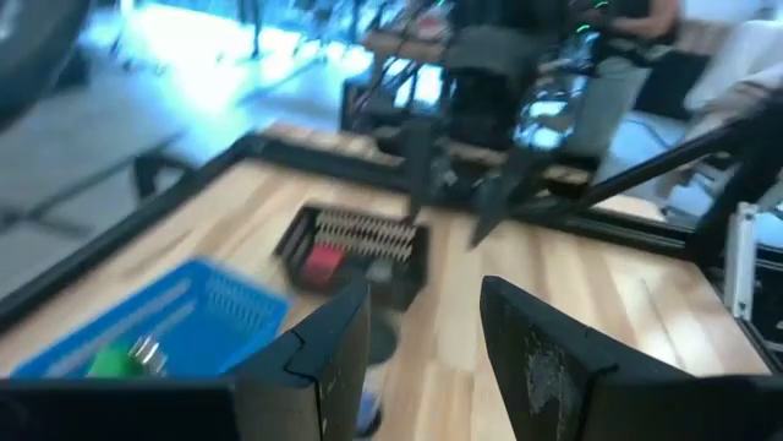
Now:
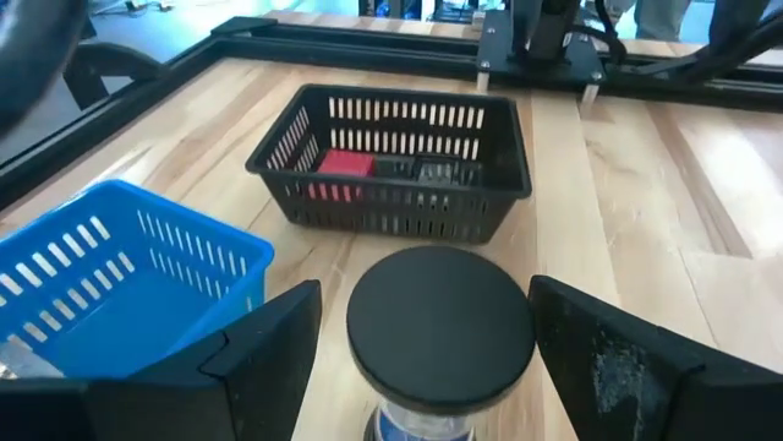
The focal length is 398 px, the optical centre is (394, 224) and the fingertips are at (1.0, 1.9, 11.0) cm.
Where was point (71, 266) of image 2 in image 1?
[167, 306]
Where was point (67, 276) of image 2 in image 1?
[164, 312]
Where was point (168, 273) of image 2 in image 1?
[224, 312]
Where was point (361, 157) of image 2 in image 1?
[336, 251]
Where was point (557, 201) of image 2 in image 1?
[455, 288]
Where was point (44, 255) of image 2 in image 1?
[158, 300]
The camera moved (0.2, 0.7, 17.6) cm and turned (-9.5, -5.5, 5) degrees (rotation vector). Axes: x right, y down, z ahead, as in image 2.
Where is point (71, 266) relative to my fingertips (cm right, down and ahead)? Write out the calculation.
Same point in image 1: (167, 306)
Lens distortion: small
Without the rotation = (167, 306) rotated by (9.5, 5.5, -5) degrees = (224, 253)
Disparity in x = 224 - 71 = 153 px
Pixels from centre = 224 - 394 = -170 px
Depth = (focal length × move right - pixels from centre × move ahead) / disparity = (398 × 0.2 - (-170) × 17.6) / 153 = (79.6 - (-2992)) / 153 = 3071.6 / 153 = 20.1 cm
Right of the camera ≈ -16.5 cm
Down from the camera ≈ 2.1 cm
Offset = (right, down, depth) - fingertips = (-16.5, 2.1, 20.1) - (1.0, 1.9, 11.0) = (-17.5, 0.2, 9.1) cm
Between the fingers? no
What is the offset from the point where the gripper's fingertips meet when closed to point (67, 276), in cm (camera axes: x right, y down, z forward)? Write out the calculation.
Same point in image 1: (164, 312)
Lens distortion: small
Without the rotation = (164, 312) rotated by (9.5, 5.5, -5) degrees = (222, 259)
Disparity in x = 222 - 67 = 155 px
Pixels from centre = 222 - 394 = -172 px
Depth = (focal length × move right - pixels from centre × move ahead) / disparity = (398 × 0.2 - (-172) × 17.6) / 155 = (79.6 - (-3027.2)) / 155 = 3106.8 / 155 = 20.0 cm
Right of the camera ≈ -16.6 cm
Down from the camera ≈ 2.6 cm
Offset = (right, down, depth) - fingertips = (-16.6, 2.6, 20.0) - (1.0, 1.9, 11.0) = (-17.6, 0.7, 9.0) cm
Between the fingers? no
